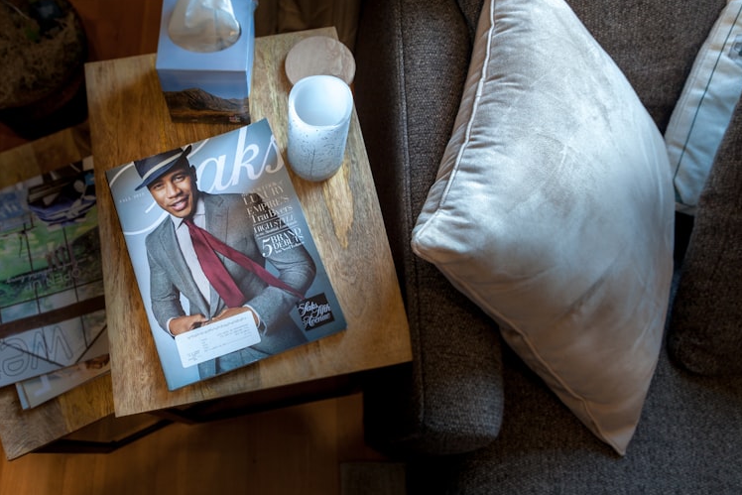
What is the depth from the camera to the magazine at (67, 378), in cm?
101.8
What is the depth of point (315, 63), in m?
0.928
